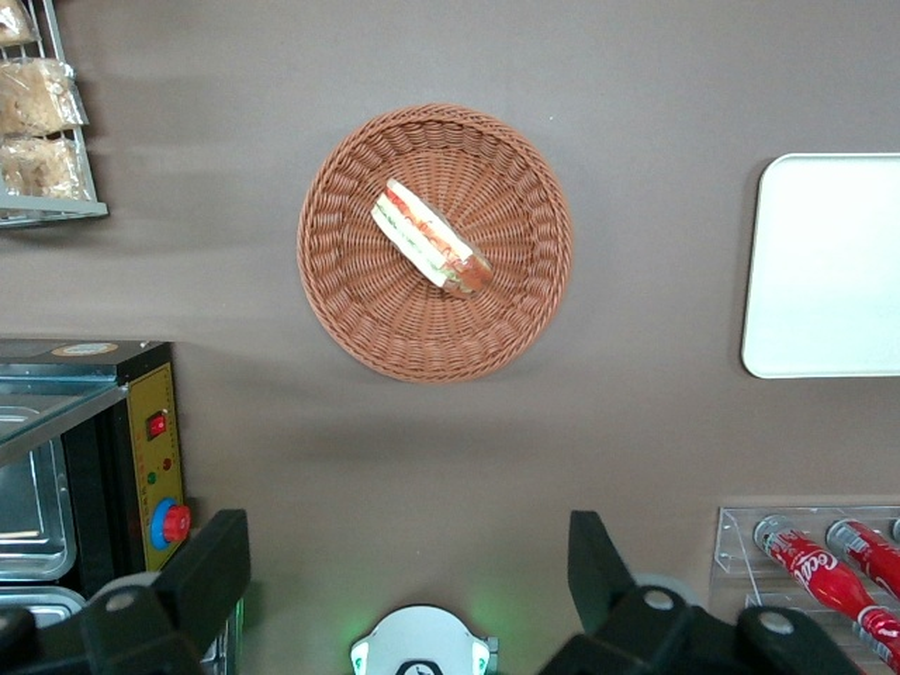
fingers to the sandwich forward along the gripper's axis: 387 mm.
